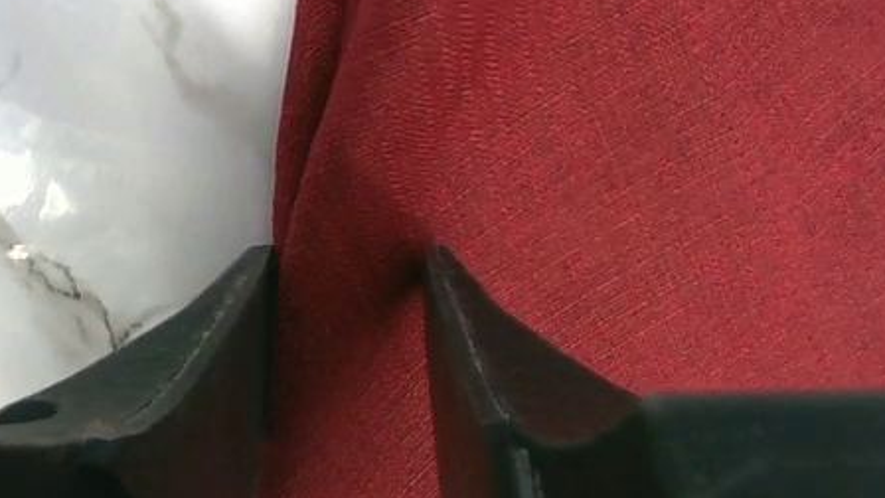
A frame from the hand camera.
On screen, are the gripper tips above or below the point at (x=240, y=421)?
Above.

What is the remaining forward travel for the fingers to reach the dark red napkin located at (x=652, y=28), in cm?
3.9 centimetres.

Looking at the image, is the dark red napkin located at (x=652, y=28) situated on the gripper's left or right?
Right.

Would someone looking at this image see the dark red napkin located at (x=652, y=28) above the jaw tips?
Yes.

